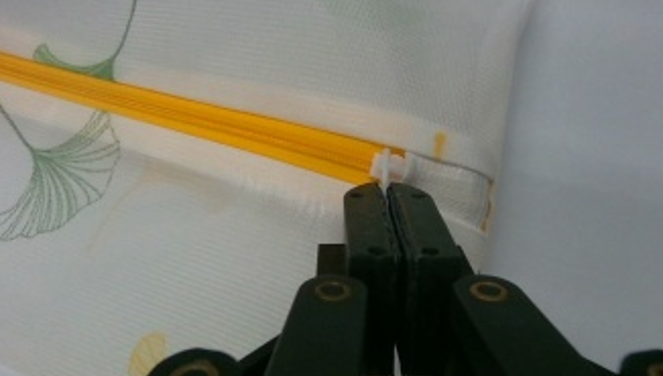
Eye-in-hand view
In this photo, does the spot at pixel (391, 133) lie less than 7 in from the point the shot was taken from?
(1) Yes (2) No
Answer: 1
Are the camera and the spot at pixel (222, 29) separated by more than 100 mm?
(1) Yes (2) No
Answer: 1
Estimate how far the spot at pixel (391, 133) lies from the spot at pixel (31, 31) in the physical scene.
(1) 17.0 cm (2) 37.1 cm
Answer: 1
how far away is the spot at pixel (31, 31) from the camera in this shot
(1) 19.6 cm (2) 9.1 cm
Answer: 1
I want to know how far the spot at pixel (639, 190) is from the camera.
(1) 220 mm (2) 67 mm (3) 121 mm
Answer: 3
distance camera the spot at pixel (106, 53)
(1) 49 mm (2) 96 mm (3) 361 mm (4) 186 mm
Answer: 4
